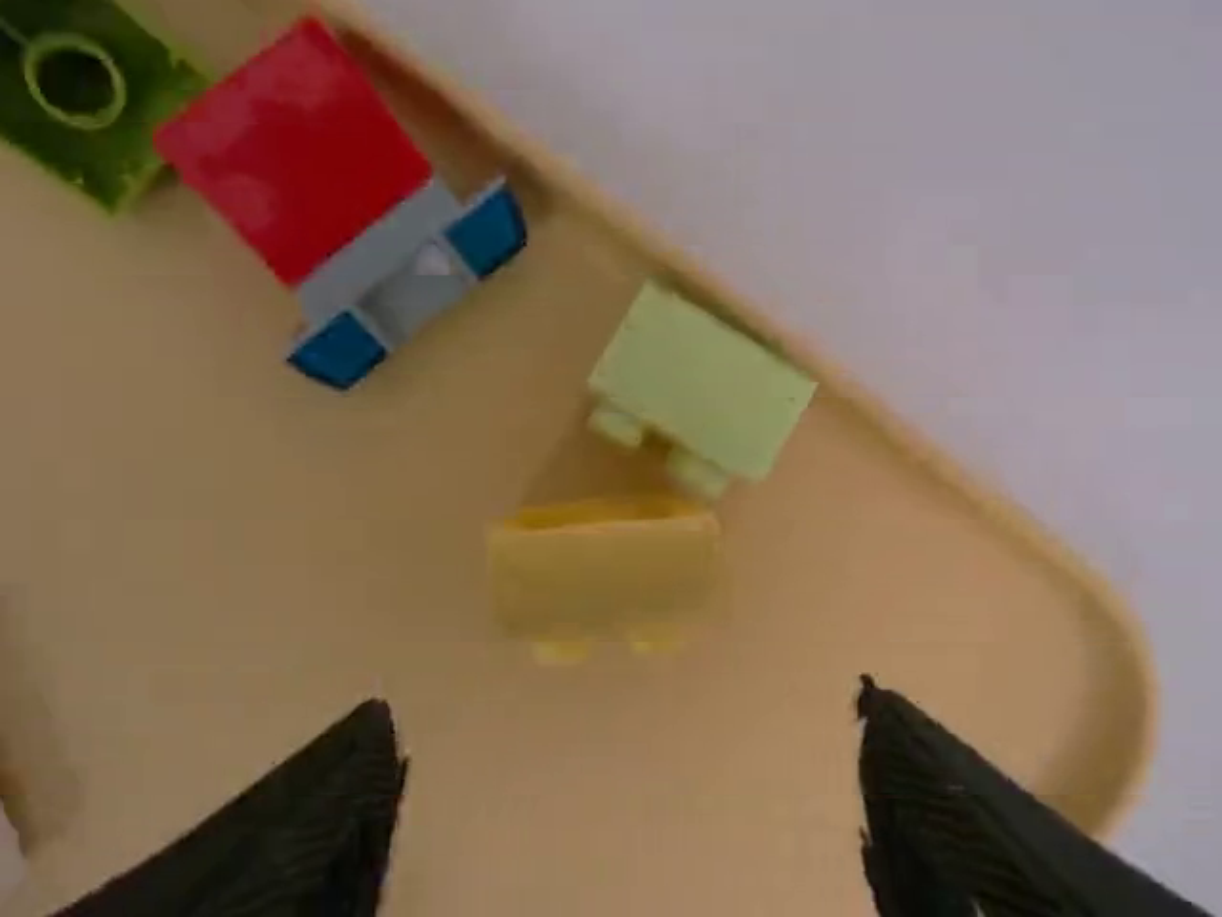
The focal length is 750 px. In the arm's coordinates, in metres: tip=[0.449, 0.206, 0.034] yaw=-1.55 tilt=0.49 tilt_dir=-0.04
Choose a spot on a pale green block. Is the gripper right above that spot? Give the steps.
Pale green block: at (676, 367)
Where the gripper would land: (621, 645)
Gap right in the picture ≈ 0.008 m
Gap up in the picture ≈ 0.051 m
Picture right, in the arm's axes = (cos(yaw), sin(yaw)) = (cos(-1.55), sin(-1.55)) = (0.021, -1.000)
Picture up, in the arm's axes = (-sin(yaw), cos(yaw)) = (1.000, 0.021)
Move = gap right × picture right + gap up × picture up = 0.008 × (0.021, -1.000) + 0.051 × (1.000, 0.021) = (0.051, -0.007) m
New position = tip + move = (0.449, 0.206) + (0.051, -0.007) = (0.500, 0.199) m
Length of the move = √(0.051² + (-0.007)²) = 0.051 m
Lined up (within 0.02 m)? 0.051 ≥ 0.02, so no
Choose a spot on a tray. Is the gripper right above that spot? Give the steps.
Tray: at (243, 545)
Where the gripper would land: (621, 645)
Gap right in the picture ≈ -0.075 m
Gap up in the picture ≈ 0.021 m
Picture right, in the arm's axes = (cos(yaw), sin(yaw)) = (cos(-1.55), sin(-1.55)) = (0.021, -1.000)
Picture up, in the arm's axes = (-sin(yaw), cos(yaw)) = (1.000, 0.021)
Move = gap right × picture right + gap up × picture up = -0.075 × (0.021, -1.000) + 0.021 × (1.000, 0.021) = (0.019, 0.075) m
New position = tip + move = (0.449, 0.206) + (0.019, 0.075) = (0.468, 0.281) m
Length of the move = √(0.019² + 0.075²) = 0.077 m
Lined up (within 0.02 m)? 0.077 ≥ 0.02, so no
